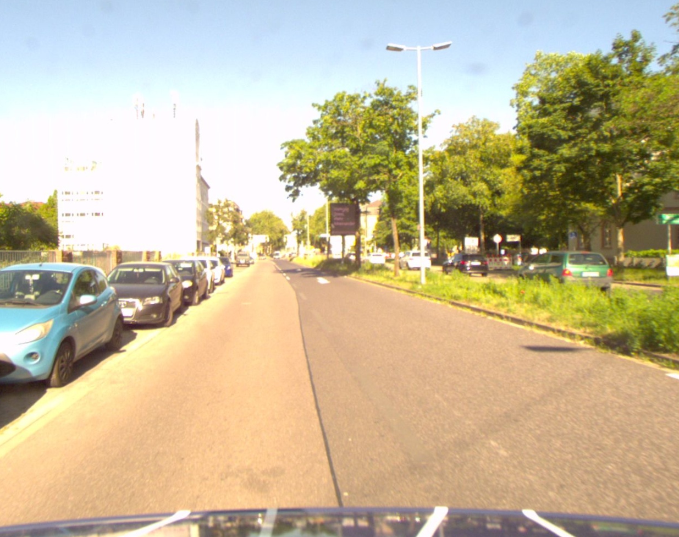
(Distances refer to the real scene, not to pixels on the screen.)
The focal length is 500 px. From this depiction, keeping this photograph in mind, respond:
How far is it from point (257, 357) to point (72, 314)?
2970mm

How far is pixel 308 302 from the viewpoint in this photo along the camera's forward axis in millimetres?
16715

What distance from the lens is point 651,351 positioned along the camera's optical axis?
7.04 metres

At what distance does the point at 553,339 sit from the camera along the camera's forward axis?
8.90 metres

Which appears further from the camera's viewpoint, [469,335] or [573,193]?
[573,193]

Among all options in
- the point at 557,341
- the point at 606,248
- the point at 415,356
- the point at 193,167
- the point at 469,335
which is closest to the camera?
the point at 415,356

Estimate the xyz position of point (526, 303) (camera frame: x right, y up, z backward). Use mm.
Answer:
(4152, -774, -12139)

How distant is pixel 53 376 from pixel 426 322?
320 inches

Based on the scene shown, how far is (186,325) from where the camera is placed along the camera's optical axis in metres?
11.8

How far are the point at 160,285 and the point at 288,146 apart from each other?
2407 centimetres

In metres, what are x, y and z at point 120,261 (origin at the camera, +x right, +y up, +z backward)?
(-10.71, 0.35, -22.95)

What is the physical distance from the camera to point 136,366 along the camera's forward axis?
24.6 ft

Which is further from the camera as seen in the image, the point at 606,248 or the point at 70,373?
the point at 606,248

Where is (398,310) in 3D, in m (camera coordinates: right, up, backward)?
(1.50, -1.12, -14.03)

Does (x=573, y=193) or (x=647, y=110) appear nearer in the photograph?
(x=647, y=110)

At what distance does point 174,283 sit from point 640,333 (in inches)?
352

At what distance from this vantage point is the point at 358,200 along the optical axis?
1135 inches

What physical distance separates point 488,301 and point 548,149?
2121 centimetres

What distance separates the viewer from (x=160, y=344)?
369 inches

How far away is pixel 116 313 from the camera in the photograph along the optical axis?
802 cm

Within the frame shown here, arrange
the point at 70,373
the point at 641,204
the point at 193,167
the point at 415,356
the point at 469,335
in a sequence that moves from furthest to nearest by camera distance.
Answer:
the point at 193,167, the point at 641,204, the point at 469,335, the point at 415,356, the point at 70,373

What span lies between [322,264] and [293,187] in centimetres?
1447

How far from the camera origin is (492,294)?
43.8 feet
